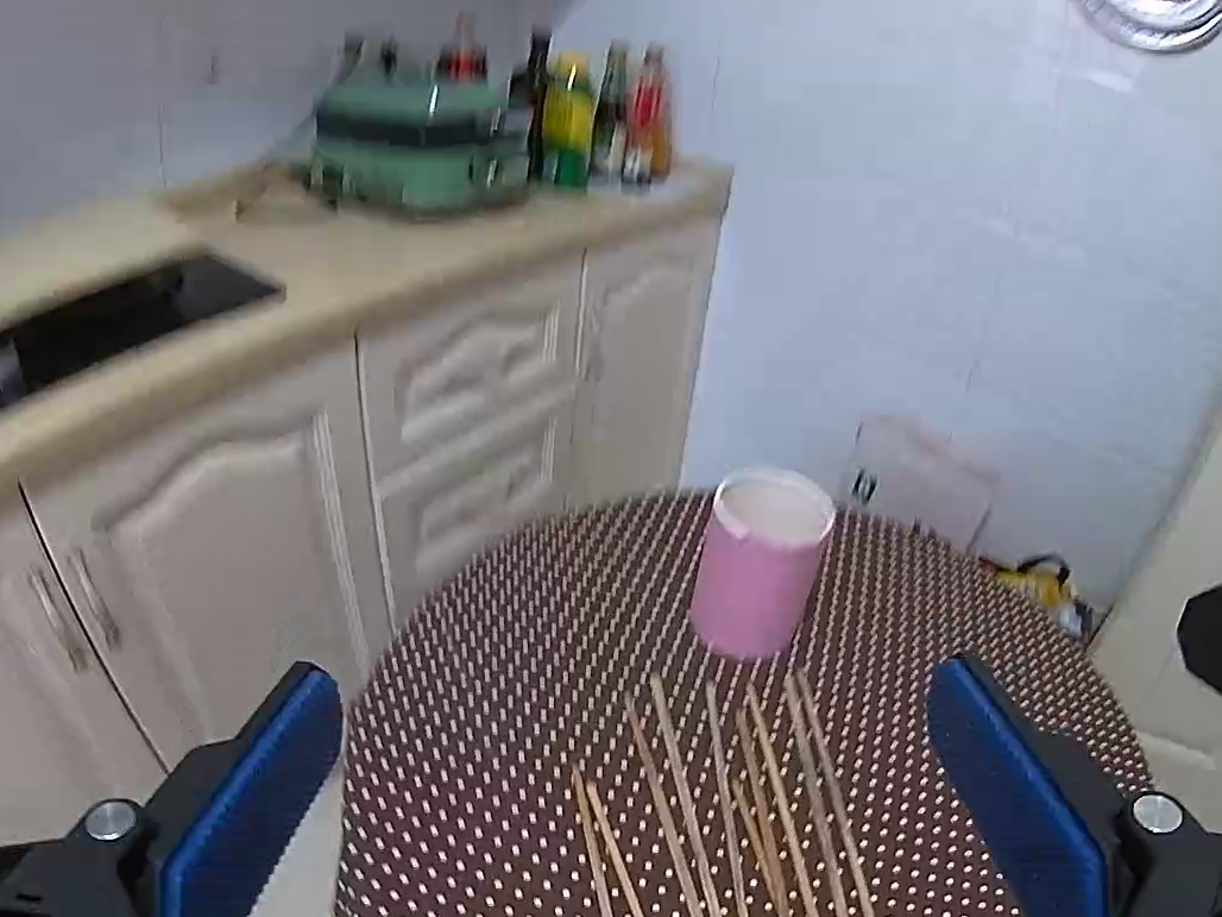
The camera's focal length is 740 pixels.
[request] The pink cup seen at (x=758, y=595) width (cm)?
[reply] 7.6 cm.
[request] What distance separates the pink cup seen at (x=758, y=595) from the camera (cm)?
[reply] 47.2 cm.
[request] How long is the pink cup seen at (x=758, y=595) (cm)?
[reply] 13.6 cm.
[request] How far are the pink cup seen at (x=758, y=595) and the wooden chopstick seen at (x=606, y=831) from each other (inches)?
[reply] 7.2 in.
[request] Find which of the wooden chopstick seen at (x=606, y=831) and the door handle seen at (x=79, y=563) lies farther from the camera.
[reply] The door handle.
